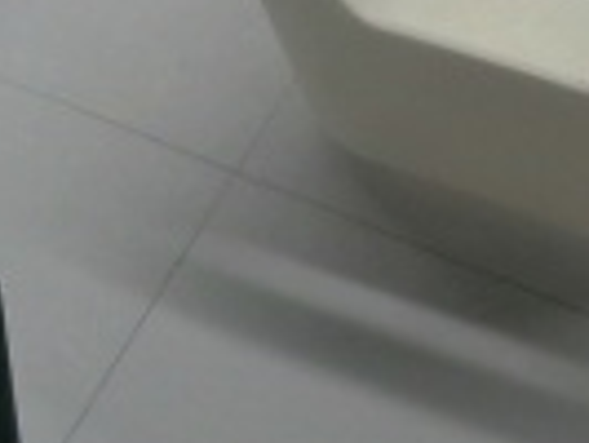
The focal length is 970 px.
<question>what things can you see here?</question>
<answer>a pale container-like object, a tiled surface, a dark edge at the left</answer>
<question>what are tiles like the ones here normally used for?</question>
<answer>they're used to cover a surface such as a floor so it's hard-wearing and easy to clean.</answer>
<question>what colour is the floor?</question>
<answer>grey</answer>
<question>From the camera's point of view, is the white bin @ (569, 148) more than 70 mm away? Answer yes or no.</question>
<answer>Yes.</answer>
<question>Work out how far the white bin @ (569, 148) is from the point at (241, 2). (in millimeters) Tell me briefly.</question>
<answer>About 100 mm apart.</answer>
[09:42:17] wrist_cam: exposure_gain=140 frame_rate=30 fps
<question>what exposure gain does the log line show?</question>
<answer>140</answer>
